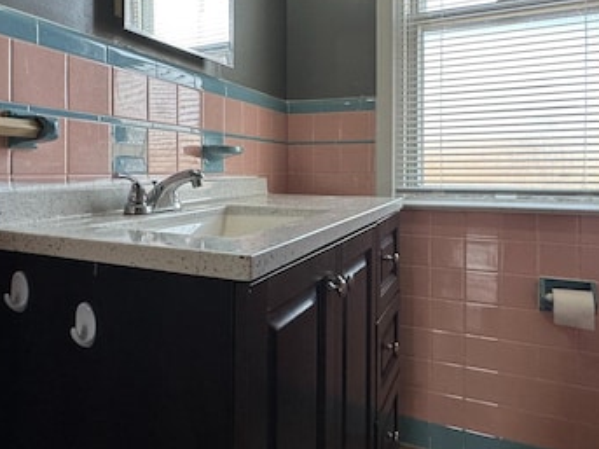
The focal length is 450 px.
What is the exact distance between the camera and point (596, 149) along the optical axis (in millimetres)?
1505

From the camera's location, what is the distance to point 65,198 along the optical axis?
0.95m

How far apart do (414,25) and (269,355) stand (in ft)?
4.90

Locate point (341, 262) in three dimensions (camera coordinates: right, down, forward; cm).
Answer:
(8, 7, 96)

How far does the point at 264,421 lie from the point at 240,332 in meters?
0.16

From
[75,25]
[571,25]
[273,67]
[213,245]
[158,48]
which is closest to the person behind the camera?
[213,245]

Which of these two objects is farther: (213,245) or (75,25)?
(75,25)

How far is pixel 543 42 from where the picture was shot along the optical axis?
153 cm

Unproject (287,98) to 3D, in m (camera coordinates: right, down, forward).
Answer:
(-0.06, -0.57, 1.93)

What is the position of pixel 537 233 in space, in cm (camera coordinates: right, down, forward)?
(81, 2, 158)

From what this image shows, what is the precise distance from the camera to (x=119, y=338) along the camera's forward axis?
70cm

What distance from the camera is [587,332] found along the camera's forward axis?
5.13 ft

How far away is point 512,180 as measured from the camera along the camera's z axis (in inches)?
64.0

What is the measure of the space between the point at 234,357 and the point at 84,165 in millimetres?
635

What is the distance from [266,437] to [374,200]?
0.88 meters

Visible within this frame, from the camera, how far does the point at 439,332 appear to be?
5.73ft

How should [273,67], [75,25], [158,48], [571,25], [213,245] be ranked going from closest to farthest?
[213,245] → [75,25] → [158,48] → [571,25] → [273,67]

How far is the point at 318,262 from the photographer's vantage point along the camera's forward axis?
0.83m

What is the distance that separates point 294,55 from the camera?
189cm

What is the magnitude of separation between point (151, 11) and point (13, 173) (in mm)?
564

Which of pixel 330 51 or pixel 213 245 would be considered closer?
pixel 213 245

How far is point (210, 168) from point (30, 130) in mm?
692

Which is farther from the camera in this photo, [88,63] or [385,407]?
[385,407]
